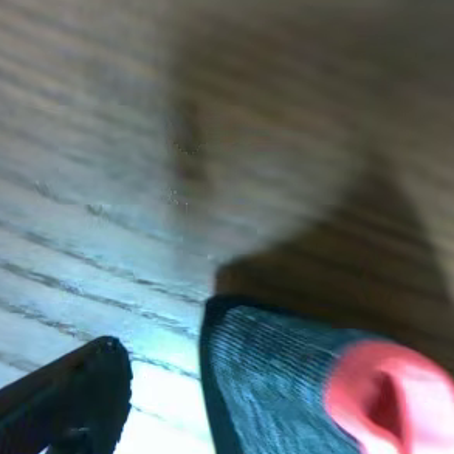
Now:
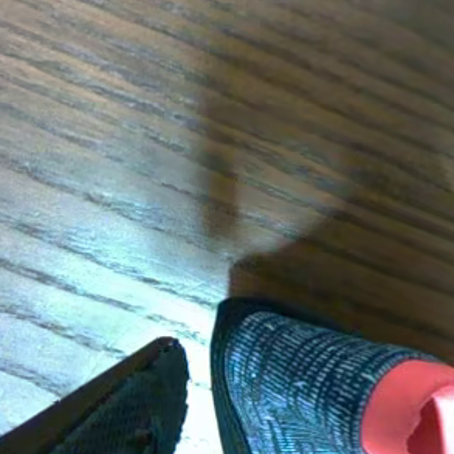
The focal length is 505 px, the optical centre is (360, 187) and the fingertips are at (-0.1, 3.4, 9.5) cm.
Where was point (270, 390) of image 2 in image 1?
[251, 371]
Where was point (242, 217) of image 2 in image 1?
[223, 222]
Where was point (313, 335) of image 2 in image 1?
[289, 323]
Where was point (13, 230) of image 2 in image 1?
[22, 239]
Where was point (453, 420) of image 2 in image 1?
[411, 395]
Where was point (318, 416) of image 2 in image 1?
[293, 390]
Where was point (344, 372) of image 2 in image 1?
[313, 349]
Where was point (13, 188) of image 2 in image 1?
[24, 202]
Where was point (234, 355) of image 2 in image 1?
[221, 344]
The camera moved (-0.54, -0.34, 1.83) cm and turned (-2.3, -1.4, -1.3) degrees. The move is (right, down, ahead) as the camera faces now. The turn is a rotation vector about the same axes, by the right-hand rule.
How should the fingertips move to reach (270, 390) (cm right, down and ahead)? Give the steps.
Match in image 1: (251, 371)
Lens distortion: small
Corrected for the turn = (251, 371) rotated by (2.3, 1.4, 1.3) degrees = (261, 345)
Shift in y = 345 - 390 = -45 px
Pixels from centre = 345 - 187 = 158 px
Depth = (focal length * move down - pixels from centre * move ahead) / shift = (505 * (-0.34) - 158 * 1.83) / (-45) = (-171.7 - 289.14) / (-45) = -460.84 / (-45) = 10.2 cm
Right of the camera = (x - centre x) * depth / focal length = (270 - 360) * 10.2 / 505 = -1.8 cm
Down from the camera = (y - centre y) * depth / focal length = (390 - 187) * 10.2 / 505 = 4.1 cm
From the fingertips = (right, down, depth) - fingertips = (-1.8, 4.1, 10.2) - (-0.1, 3.4, 9.5) = (-1.7, 0.7, 0.7) cm
Is that point where the fingertips would close? yes
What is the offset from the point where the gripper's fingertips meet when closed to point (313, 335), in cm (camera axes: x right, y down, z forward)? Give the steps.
Match in image 1: (289, 323)
Lens distortion: small
Corrected for the turn = (289, 323) rotated by (2.3, 1.4, 1.3) degrees = (299, 300)
Shift in y = 300 - 335 = -35 px
Pixels from centre = 300 - 187 = 113 px
Depth = (focal length * move down - pixels from centre * move ahead) / shift = (505 * (-0.34) - 113 * 1.83) / (-35) = (-171.7 - 206.79) / (-35) = -378.49 / (-35) = 10.8 cm
Right of the camera = (x - centre x) * depth / focal length = (313 - 360) * 10.8 / 505 = -1.0 cm
Down from the camera = (y - centre y) * depth / focal length = (335 - 187) * 10.8 / 505 = 3.2 cm
From the fingertips = (right, down, depth) - fingertips = (-1.0, 3.2, 10.8) - (-0.1, 3.4, 9.5) = (-0.9, -0.2, 1.3) cm
Is that point where the fingertips would close? maybe
